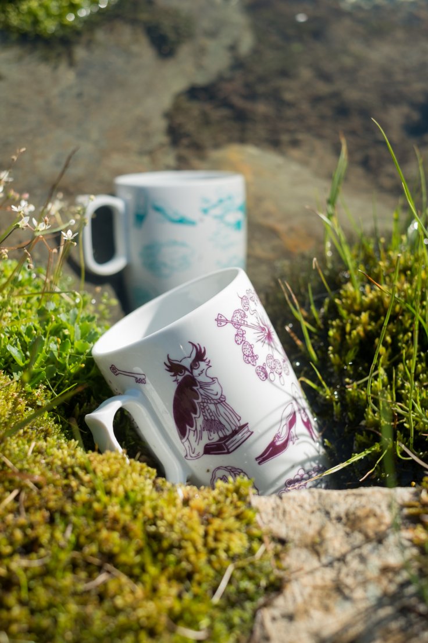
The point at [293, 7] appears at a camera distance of 70 cm.
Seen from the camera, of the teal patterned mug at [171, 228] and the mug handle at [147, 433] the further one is the teal patterned mug.
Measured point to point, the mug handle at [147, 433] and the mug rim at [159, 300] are 9 cm apart.
